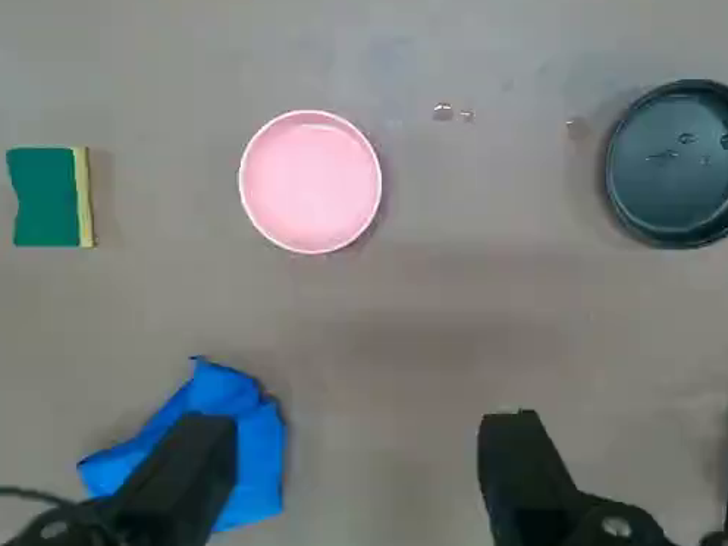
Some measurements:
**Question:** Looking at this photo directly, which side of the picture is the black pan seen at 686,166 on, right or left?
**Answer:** right

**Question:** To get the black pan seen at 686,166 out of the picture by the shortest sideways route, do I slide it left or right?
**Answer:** right

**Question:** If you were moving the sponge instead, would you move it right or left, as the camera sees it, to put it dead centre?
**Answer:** right

